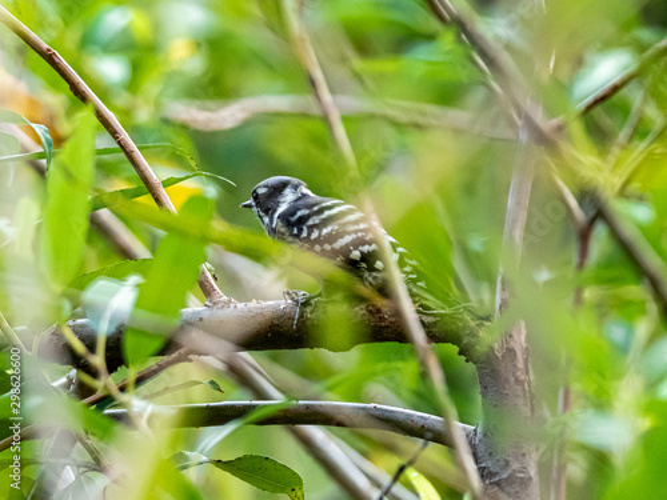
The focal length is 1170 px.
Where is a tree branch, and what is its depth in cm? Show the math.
Position in the image: (275, 330)
Edges: (43, 342), (479, 326)
Size in pixels = √((479 - 43)² + (342 - 326)²) = 436 px
Physical size ≈ 21.0 cm
Distance = focal length · physical size / size in pixels = 1170 · 21.0 / 436 = 56.4 cm
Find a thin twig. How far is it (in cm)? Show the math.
Position in the image: (315, 416)
Edges: (107, 411), (472, 430)
Size in pixels = √((472 - 107)² + (430 - 411)²) = 365 px
Physical size ≈ 16.7 cm
Distance = focal length · physical size / size in pixels = 1170 · 16.7 / 365 = 53.5 cm
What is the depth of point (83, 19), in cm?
84.3
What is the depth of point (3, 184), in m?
0.55
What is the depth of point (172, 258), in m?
0.42
